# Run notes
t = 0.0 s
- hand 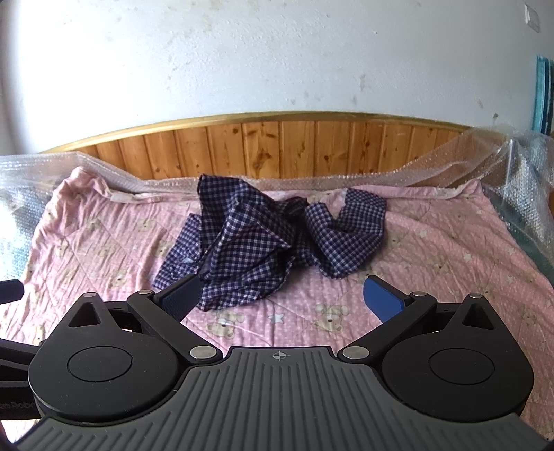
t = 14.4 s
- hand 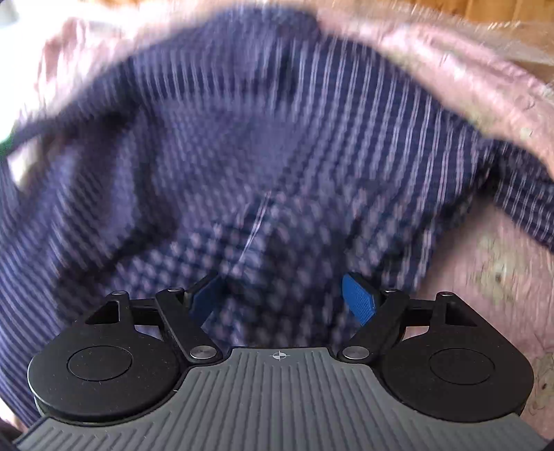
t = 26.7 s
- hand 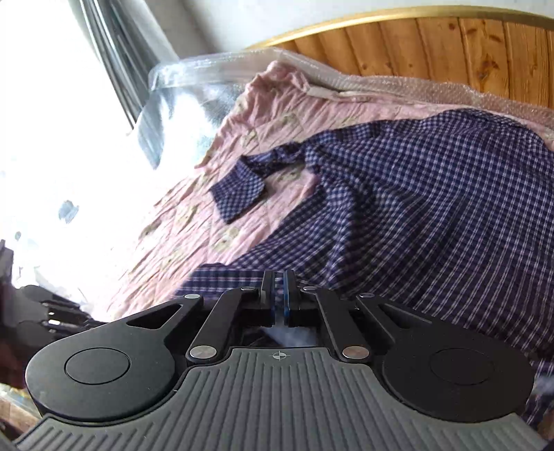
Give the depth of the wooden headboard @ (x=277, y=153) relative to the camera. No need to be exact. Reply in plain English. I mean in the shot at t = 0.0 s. 56 cm from the camera.
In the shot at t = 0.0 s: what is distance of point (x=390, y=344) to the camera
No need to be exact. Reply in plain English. 6 cm.
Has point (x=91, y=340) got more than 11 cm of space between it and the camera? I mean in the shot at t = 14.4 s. no
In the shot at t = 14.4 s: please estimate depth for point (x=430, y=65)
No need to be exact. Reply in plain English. It's 24 cm away.
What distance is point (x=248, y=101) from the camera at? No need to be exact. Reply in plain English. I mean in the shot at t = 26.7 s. Estimated at 64 cm.
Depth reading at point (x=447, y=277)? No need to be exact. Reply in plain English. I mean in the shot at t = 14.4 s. Roughly 15 cm.
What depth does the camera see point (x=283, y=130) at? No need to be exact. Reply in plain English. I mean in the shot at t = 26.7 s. Around 59 cm.
